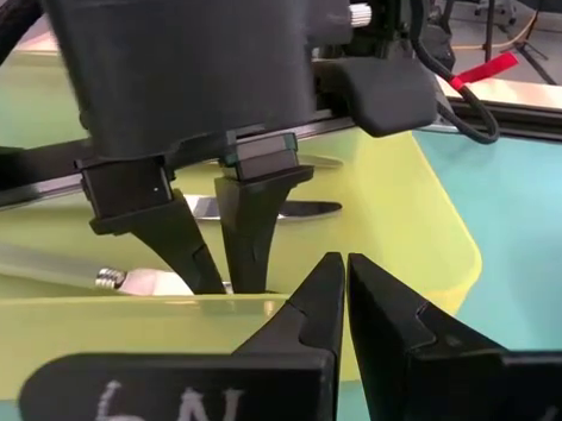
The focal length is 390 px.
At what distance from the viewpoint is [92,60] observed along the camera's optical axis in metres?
0.070

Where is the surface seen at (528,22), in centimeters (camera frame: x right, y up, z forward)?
(241.0, 184.4, 355.0)

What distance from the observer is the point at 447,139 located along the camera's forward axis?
0.960 feet

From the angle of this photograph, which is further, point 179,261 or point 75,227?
point 75,227

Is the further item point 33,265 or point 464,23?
point 464,23

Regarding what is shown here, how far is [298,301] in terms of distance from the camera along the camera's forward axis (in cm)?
7.6

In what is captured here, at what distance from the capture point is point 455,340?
60 millimetres

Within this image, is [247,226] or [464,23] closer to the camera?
[247,226]

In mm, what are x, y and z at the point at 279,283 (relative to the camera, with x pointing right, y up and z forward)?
(0, -34, 182)

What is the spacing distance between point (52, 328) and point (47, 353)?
0.014 m

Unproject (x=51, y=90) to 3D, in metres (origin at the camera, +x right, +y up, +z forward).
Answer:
(-0.135, 0.071, 0.239)

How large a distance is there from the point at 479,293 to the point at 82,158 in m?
0.176

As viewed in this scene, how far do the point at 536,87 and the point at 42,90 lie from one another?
463mm

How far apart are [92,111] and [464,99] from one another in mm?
305

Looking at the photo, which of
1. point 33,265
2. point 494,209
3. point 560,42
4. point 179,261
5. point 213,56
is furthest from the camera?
point 560,42

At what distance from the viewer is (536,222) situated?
0.220 meters

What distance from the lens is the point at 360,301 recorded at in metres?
0.086

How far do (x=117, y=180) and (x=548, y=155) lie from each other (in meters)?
0.304

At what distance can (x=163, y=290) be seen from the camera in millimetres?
173

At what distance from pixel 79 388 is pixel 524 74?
3.369 metres

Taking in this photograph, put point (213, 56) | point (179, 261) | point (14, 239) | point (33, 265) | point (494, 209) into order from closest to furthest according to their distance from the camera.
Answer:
1. point (213, 56)
2. point (179, 261)
3. point (33, 265)
4. point (14, 239)
5. point (494, 209)

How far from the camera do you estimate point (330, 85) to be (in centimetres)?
12.9

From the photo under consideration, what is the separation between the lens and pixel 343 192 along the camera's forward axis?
23.9cm
